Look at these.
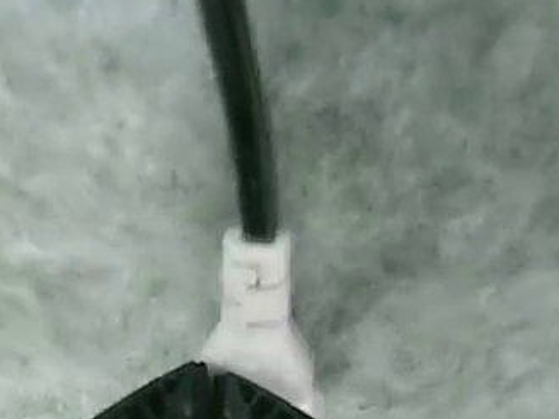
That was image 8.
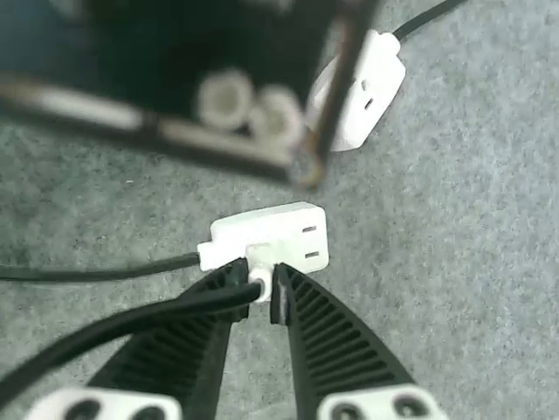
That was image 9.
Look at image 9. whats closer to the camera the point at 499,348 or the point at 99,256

the point at 99,256

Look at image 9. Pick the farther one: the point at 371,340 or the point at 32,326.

The point at 32,326, by depth.

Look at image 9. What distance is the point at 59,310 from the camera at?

The point at 59,310 sits about 17.8 cm away.

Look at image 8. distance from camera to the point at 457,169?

Depth: 11.9 cm.

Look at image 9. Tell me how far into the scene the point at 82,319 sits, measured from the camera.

I'd estimate 18.2 cm.

